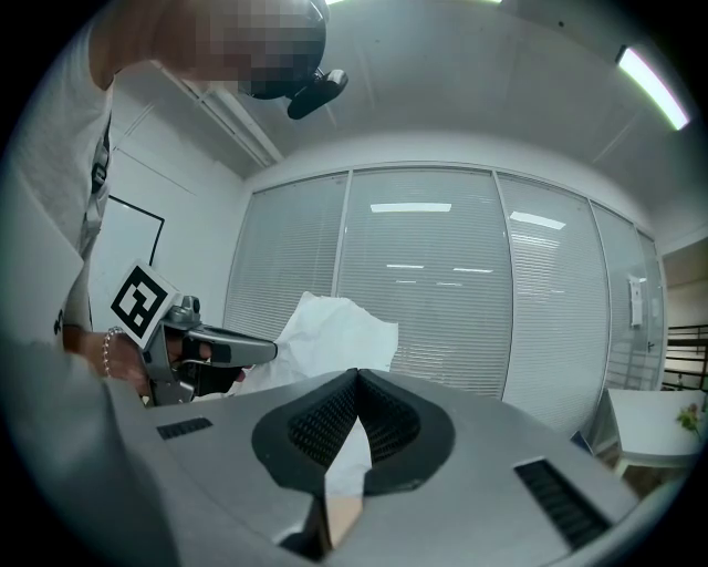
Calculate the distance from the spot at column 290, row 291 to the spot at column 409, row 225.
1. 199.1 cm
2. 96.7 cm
2
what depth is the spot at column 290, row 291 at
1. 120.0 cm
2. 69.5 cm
1
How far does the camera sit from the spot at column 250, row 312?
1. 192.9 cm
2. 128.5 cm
2
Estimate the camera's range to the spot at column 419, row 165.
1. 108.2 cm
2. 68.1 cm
1
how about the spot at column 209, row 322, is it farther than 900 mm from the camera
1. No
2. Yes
2
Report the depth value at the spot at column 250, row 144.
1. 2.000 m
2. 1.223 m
2
